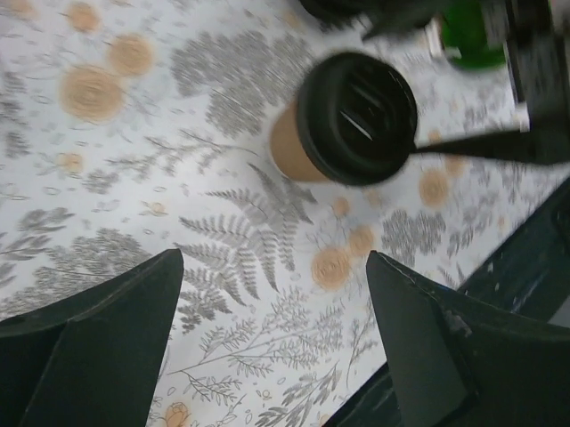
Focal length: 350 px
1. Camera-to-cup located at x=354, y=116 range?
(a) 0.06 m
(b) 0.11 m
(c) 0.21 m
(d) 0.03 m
c
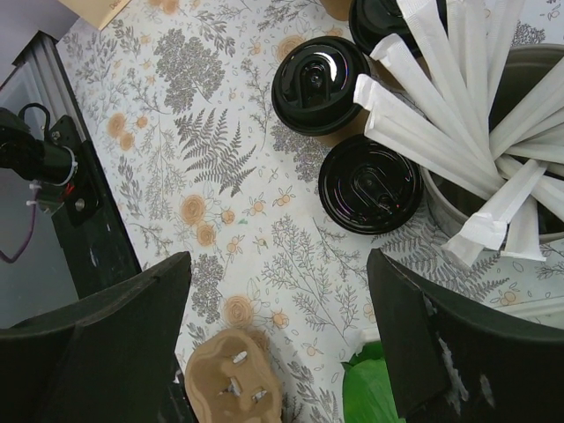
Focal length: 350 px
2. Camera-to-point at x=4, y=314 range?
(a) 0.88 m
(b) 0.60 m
b
